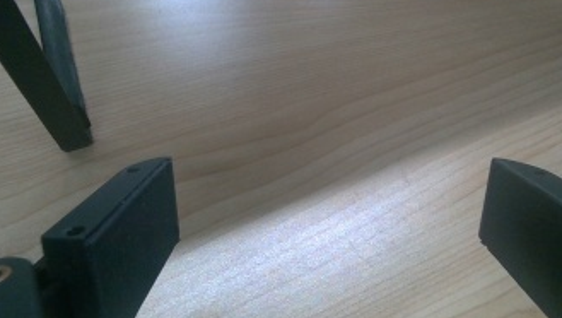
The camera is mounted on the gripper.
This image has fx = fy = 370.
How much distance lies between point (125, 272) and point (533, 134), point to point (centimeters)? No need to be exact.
19 centimeters
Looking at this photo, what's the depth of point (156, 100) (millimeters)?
166 millimeters
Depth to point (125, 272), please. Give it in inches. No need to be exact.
3 inches
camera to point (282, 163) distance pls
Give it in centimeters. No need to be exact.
15 centimeters
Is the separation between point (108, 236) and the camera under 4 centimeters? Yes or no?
no
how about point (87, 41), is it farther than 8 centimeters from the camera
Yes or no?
yes
